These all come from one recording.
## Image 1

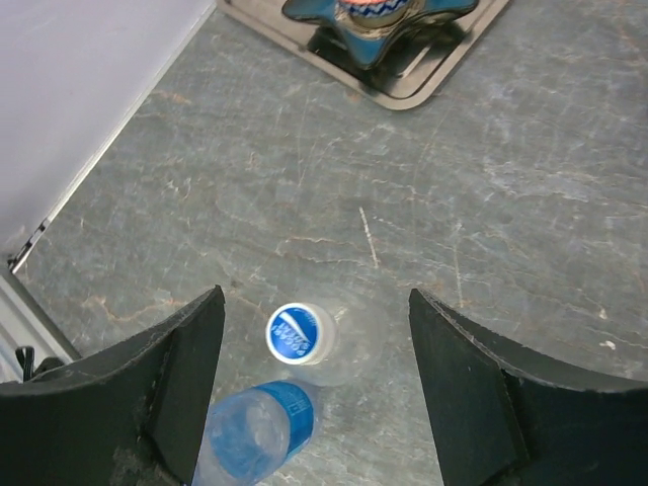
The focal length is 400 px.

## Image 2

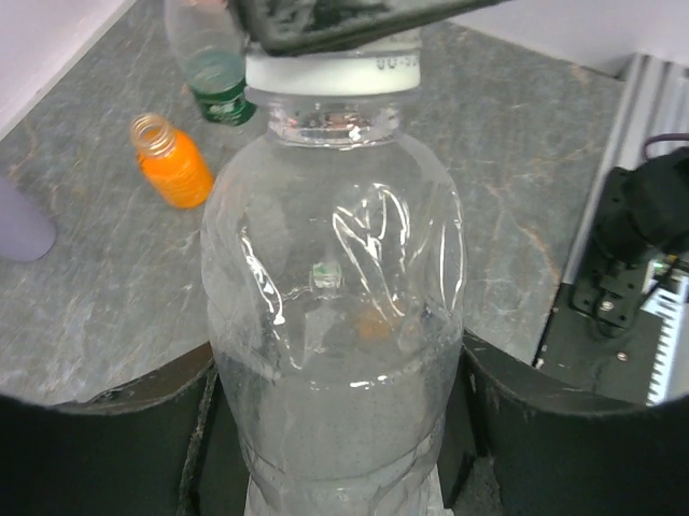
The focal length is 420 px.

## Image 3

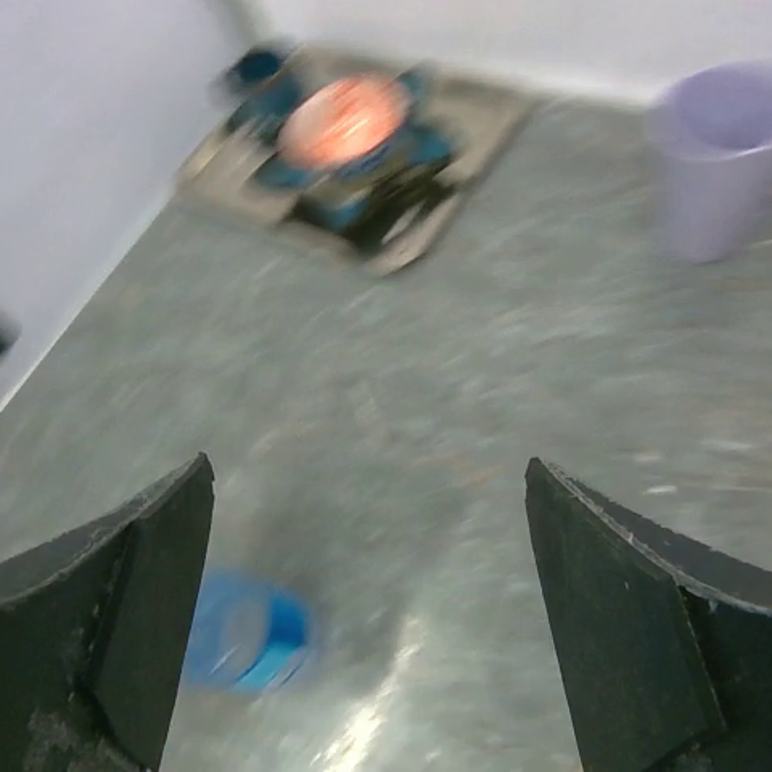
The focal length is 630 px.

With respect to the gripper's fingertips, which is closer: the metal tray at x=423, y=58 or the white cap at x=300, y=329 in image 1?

the white cap

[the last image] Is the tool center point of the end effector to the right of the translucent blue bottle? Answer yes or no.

yes

